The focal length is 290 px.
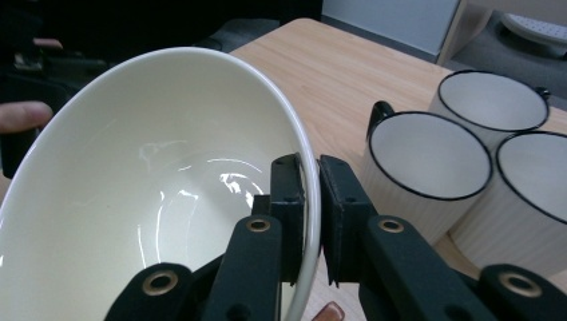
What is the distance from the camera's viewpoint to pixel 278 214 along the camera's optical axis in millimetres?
72

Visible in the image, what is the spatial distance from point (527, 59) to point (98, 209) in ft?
6.432

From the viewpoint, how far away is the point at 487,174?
0.651 ft

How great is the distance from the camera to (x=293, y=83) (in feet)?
1.437

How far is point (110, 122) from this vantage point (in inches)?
4.49

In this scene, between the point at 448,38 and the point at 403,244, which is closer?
the point at 403,244

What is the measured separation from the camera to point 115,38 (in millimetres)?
1148

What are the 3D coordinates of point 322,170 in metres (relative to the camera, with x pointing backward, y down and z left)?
(-0.090, 0.003, -0.013)

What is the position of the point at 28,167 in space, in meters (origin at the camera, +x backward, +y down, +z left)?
(-0.095, 0.003, 0.084)

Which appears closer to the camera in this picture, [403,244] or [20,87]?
[403,244]

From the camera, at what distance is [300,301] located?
6.9 cm

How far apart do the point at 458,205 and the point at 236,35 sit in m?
1.647

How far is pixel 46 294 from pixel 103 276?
0.070ft

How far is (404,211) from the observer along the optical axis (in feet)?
0.682

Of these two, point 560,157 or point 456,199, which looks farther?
point 560,157

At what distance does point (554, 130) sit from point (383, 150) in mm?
269

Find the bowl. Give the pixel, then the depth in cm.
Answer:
(154, 194), 14.2 cm

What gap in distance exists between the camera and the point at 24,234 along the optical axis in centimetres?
9.3
